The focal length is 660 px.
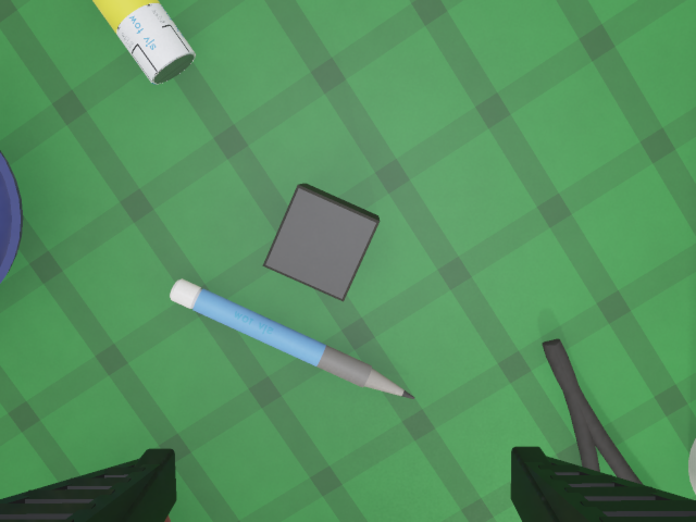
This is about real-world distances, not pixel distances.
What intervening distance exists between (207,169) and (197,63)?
0.04 metres

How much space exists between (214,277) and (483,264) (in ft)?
0.33

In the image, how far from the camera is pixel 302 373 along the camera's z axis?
25.0 cm

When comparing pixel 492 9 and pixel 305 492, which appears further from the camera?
pixel 305 492

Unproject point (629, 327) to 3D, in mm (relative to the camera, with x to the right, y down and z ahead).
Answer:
(105, 25, 244)

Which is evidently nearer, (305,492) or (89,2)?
(89,2)

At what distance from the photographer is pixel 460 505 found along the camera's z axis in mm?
256

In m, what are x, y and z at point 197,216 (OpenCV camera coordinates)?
(-0.056, -0.016, 0.243)

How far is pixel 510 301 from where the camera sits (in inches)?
9.61

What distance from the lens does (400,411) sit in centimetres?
25.1

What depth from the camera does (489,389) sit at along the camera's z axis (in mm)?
249

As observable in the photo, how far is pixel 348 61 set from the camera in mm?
234

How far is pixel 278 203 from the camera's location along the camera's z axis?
242 mm

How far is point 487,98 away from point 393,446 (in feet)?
0.44

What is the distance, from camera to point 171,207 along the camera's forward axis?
243 millimetres

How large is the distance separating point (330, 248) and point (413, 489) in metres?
0.11
